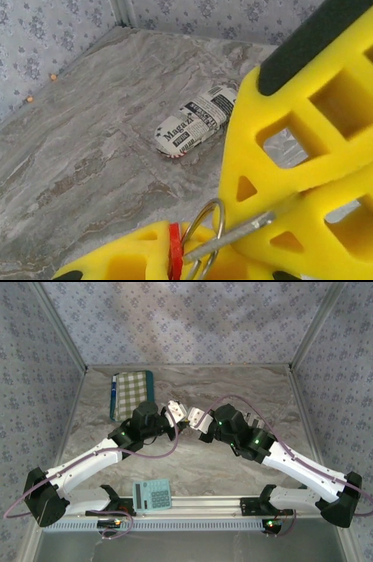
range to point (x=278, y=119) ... 2 inches
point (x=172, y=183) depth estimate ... 17 inches
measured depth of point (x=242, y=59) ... 24 inches
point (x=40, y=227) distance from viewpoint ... 16 inches
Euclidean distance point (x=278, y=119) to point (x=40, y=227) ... 17 inches
